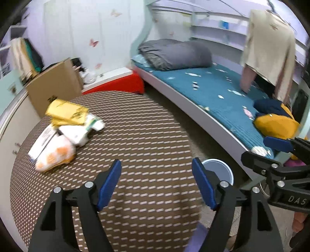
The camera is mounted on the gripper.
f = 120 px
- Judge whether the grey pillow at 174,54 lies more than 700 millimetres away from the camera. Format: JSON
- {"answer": true}
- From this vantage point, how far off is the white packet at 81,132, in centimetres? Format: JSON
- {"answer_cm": 20}
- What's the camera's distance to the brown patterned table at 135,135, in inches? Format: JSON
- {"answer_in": 9}
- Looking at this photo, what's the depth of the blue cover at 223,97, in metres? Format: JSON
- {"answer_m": 0.83}
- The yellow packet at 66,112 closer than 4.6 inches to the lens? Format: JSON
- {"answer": false}
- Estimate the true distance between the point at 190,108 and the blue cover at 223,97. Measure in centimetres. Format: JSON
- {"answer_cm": 30}
